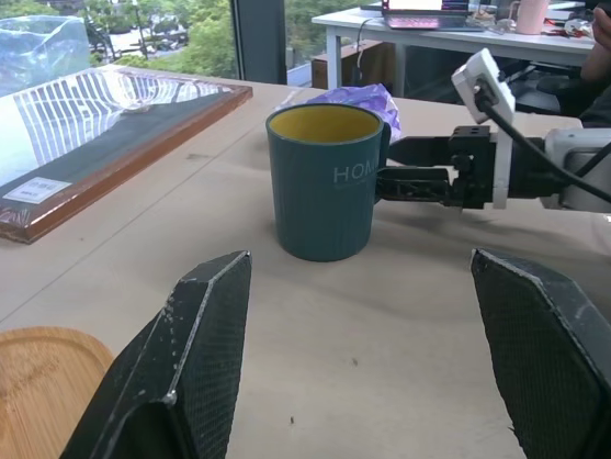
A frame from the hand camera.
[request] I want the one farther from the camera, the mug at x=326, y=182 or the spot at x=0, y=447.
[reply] The mug at x=326, y=182
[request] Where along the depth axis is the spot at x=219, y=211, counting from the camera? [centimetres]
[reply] 38.2 cm
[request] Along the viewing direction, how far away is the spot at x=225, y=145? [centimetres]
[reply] 51.0 cm
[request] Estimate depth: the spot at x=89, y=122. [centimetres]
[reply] 54.2 cm
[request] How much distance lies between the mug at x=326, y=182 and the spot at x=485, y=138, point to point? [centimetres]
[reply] 11.7 cm
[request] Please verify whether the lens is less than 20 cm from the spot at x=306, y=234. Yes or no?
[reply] No
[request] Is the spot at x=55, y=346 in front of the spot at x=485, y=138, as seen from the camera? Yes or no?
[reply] Yes
